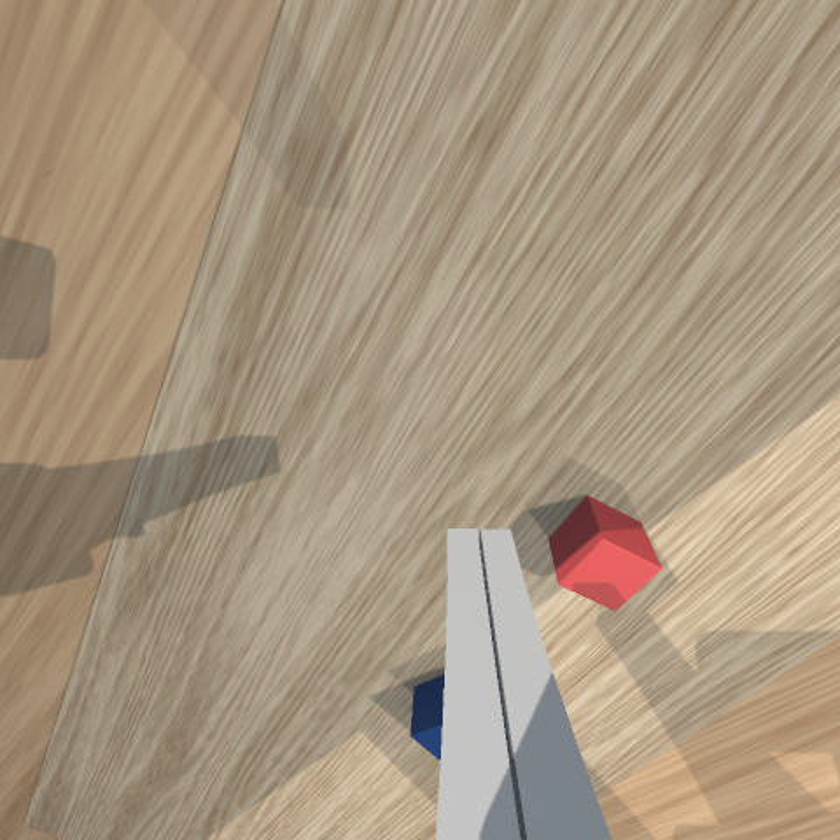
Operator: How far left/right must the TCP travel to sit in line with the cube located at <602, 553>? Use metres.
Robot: Something like 0.050 metres to the right.
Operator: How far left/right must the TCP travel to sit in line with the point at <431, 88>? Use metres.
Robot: Something like 0.011 metres to the left.
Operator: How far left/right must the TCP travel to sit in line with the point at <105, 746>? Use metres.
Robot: Something like 0.202 metres to the left.
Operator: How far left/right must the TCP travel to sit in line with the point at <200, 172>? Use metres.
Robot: Something like 0.079 metres to the left.
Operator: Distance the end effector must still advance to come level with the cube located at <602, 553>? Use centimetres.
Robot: 5.2 centimetres from the fingertips.
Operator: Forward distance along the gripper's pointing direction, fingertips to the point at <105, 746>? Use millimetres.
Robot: About 95 millimetres along the axis.
